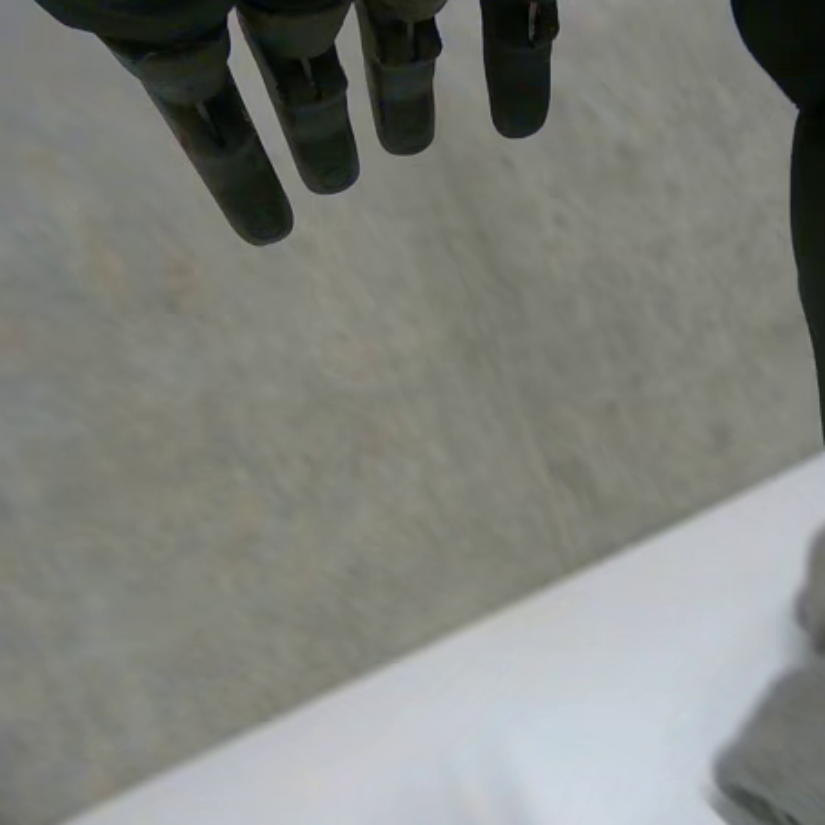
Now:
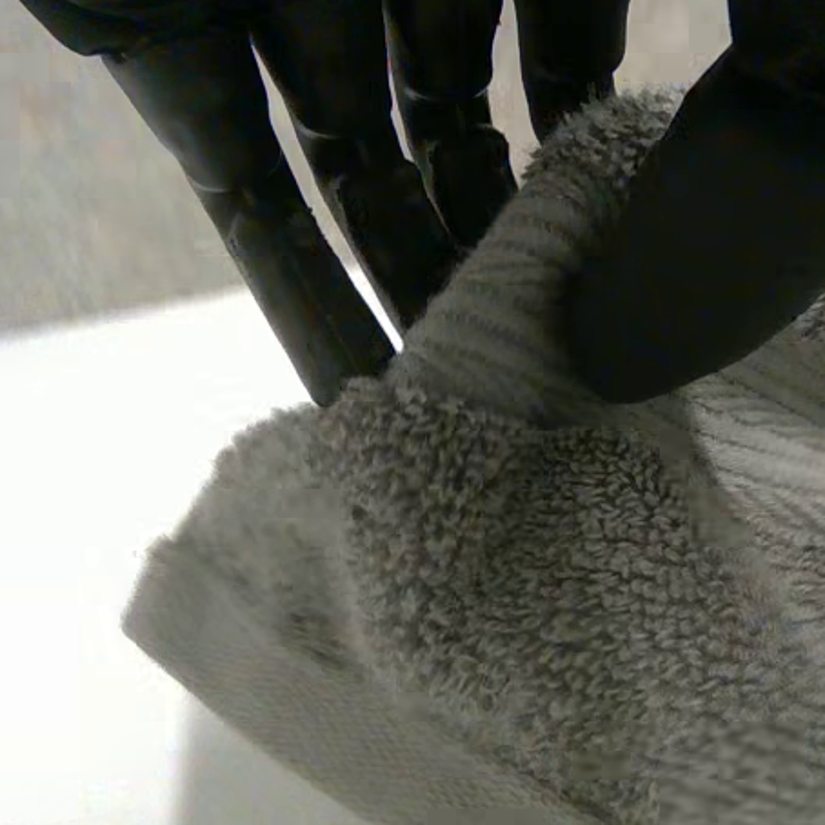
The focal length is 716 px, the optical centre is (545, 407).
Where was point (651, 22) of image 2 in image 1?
[701, 348]
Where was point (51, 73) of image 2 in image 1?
[241, 526]
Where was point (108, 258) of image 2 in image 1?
[290, 660]
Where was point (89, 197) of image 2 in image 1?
[273, 613]
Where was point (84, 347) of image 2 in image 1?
[287, 760]
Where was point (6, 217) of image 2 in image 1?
[211, 647]
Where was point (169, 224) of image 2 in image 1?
[336, 619]
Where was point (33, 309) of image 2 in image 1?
[234, 719]
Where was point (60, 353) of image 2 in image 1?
[269, 769]
